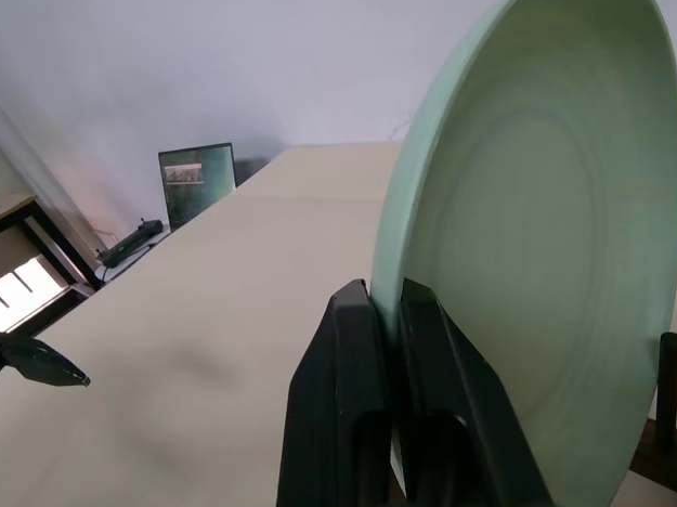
What's the depth to the point at x=587, y=426?
about 16.7 cm
The point at x=587, y=301 — depth?
about 17.6 cm
Say the depth of the point at x=653, y=113.
about 15.8 cm
How far off is the point at x=280, y=138 from the point at x=587, y=301?
about 76.4 cm
How far away from the viewer does the point at x=647, y=300 sit?
about 18.4 cm
distance from camera to the point at x=428, y=327?
about 7.2 cm
As seen in the photo, which lies farther from the camera: the point at x=280, y=138 or the point at x=417, y=325?
the point at x=280, y=138
